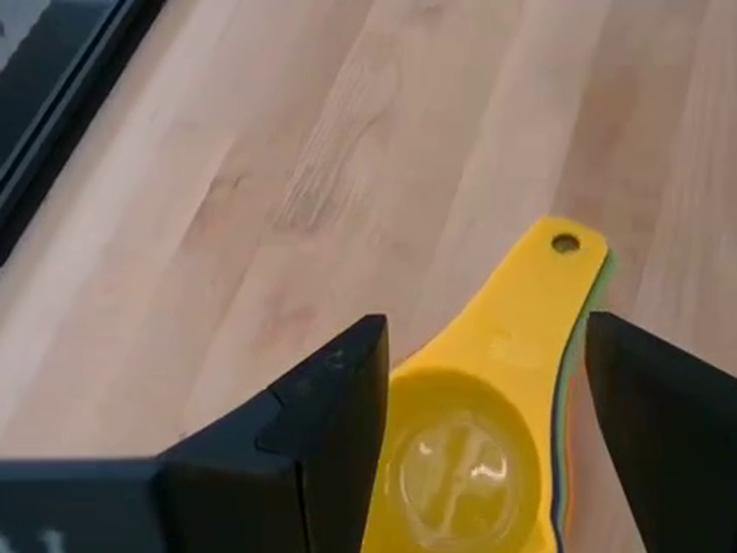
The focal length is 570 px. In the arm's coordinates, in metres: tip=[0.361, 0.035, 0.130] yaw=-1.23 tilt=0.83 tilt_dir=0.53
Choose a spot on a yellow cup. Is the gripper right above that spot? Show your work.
Yellow cup: pixel (461, 464)
Spot straight below the gripper: (523, 416)
Error right in the picture ≈ -0.022 m
Error up in the picture ≈ -0.011 m
Picture right, in the arm's axes = (cos(yaw), sin(yaw)) = (cos(-1.23), sin(-1.23)) = (0.334, -0.942)
Picture up, in the arm's axes = (-sin(yaw), cos(yaw)) = (0.942, 0.334)
Move = error right · picture right + error up · picture up = -0.022 · (0.334, -0.942) + (-0.011) · (0.942, 0.334) = (-0.018, 0.017) m
Goal = tip + move = (0.361, 0.035) + (-0.018, 0.017) = (0.343, 0.052) m
Distance to move = √((-0.018)² + 0.017²) = 0.025 m
Lined up (within 0.02 m)? 0.025 ≥ 0.02, so no
